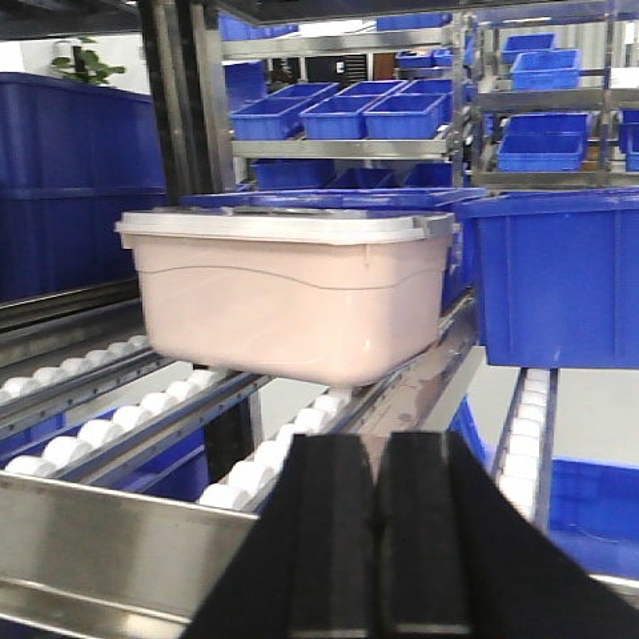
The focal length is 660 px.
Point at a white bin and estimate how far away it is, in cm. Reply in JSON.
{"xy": [284, 294], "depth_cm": 58.5}
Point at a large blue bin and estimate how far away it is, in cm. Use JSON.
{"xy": [637, 273], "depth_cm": 63.3}
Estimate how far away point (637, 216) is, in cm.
61.9
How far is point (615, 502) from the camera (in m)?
1.293
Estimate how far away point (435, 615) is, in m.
0.075
